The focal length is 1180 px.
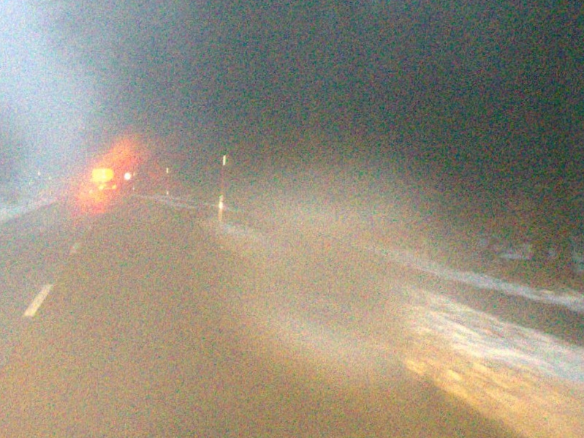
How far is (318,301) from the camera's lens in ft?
50.1

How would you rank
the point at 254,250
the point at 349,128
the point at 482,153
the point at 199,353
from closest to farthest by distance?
1. the point at 199,353
2. the point at 254,250
3. the point at 482,153
4. the point at 349,128

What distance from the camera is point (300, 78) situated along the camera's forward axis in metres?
43.9

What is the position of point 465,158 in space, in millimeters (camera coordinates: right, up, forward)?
(3899, 1328, 27477)

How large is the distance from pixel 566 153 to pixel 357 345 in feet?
55.1

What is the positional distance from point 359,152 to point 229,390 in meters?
28.0

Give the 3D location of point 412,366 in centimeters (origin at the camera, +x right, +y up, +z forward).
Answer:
(100, -118, 1015)

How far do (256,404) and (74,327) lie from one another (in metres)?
4.58

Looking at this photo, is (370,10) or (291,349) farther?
(370,10)

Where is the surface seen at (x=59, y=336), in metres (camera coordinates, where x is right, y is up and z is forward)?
(-2.29, -1.11, 11.55)

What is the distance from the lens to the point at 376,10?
86.3 feet

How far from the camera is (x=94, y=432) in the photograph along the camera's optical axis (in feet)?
24.7

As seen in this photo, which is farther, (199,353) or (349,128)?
(349,128)

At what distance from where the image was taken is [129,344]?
11.3 m

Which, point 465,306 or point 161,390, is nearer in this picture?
point 161,390

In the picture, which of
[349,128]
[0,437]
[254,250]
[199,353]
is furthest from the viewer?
[349,128]

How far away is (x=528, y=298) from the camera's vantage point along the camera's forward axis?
16905 millimetres

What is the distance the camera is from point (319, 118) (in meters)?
43.7

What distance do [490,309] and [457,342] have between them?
3644mm

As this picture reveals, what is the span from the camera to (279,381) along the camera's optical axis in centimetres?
938

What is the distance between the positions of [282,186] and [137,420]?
4323cm

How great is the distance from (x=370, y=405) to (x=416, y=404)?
0.45 meters

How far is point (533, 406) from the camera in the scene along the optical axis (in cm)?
801
